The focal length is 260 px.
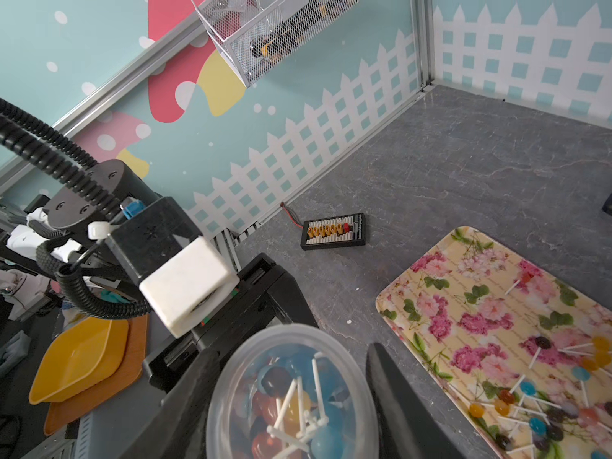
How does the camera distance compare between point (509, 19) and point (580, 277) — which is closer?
point (580, 277)

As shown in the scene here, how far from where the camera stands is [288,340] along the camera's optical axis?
0.306ft

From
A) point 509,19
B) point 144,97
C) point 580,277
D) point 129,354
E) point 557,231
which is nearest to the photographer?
point 580,277

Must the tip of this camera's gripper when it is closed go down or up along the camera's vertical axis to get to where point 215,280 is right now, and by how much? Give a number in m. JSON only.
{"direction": "up", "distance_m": 0.028}

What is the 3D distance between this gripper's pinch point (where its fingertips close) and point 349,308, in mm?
411

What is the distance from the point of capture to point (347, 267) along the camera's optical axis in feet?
1.761

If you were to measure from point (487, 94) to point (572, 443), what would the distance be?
62.4 centimetres

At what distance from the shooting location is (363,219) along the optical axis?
57.2cm

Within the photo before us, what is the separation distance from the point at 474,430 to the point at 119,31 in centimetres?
78.9

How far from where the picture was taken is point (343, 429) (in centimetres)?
8.1

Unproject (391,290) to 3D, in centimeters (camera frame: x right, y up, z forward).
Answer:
(14.9, -9.9, 47.0)

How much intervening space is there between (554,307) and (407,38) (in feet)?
2.256

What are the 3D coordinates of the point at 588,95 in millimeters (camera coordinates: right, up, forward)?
(529, 236, 520)

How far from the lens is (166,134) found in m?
0.550

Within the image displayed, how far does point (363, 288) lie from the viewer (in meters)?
0.499

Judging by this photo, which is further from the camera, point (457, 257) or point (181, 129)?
point (181, 129)

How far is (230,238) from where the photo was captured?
2.421ft

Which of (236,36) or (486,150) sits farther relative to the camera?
(486,150)

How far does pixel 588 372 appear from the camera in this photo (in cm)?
33.1

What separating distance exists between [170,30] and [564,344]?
2.505ft

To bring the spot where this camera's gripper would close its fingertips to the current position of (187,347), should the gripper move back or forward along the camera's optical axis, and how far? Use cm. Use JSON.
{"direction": "forward", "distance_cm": 6.6}

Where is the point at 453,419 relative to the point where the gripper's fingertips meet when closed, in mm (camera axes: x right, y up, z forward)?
(197, -182, 261)

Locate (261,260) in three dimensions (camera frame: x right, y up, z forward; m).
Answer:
(-0.035, -0.022, 0.196)

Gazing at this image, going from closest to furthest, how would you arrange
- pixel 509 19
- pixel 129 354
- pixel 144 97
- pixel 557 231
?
1. pixel 557 231
2. pixel 144 97
3. pixel 509 19
4. pixel 129 354

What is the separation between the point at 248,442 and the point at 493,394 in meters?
0.395

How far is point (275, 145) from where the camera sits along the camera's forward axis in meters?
0.699

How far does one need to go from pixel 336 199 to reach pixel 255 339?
0.573 meters
